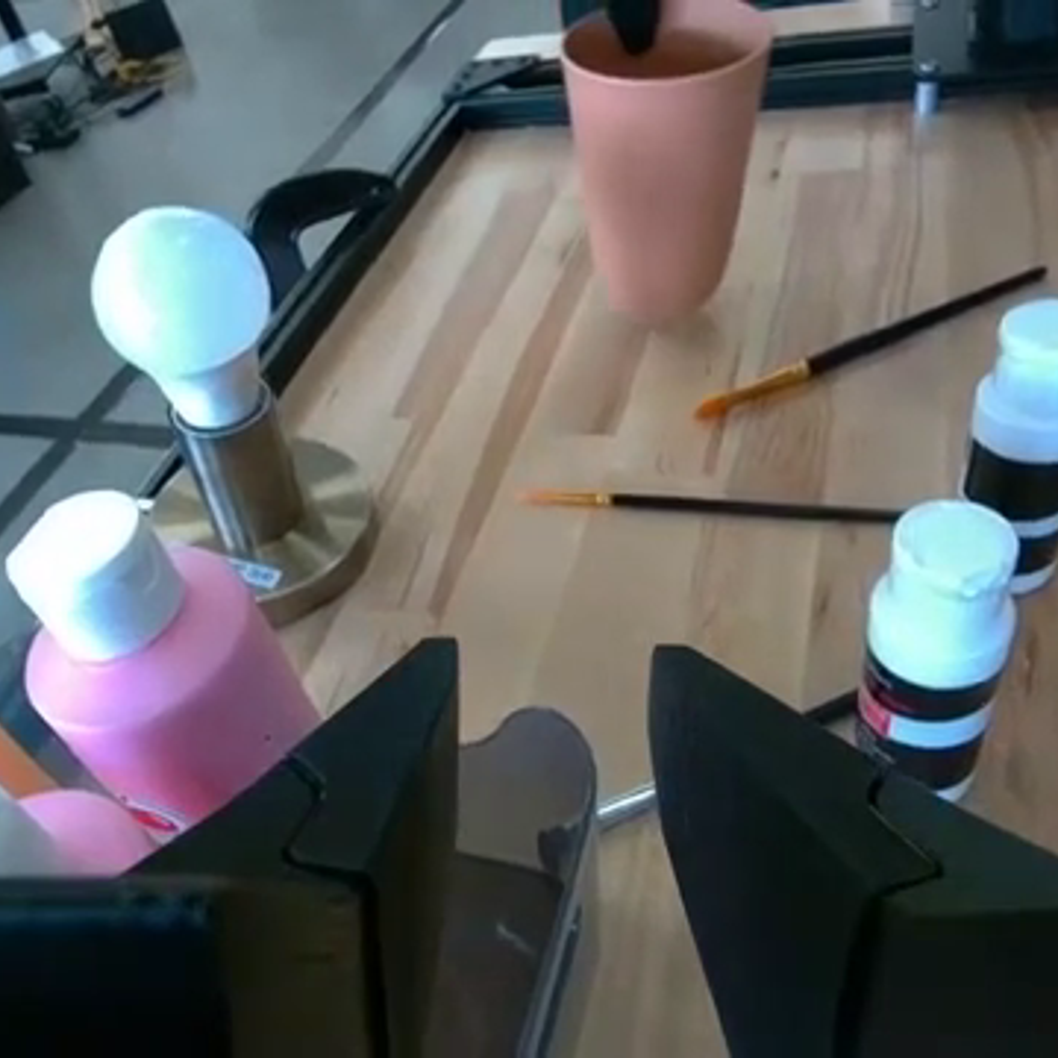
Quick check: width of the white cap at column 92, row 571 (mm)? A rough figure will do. 28 millimetres wide.
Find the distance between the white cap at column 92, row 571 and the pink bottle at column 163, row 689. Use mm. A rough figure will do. Somewhere around 29 millimetres.
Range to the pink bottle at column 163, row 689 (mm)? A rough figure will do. About 193 millimetres.
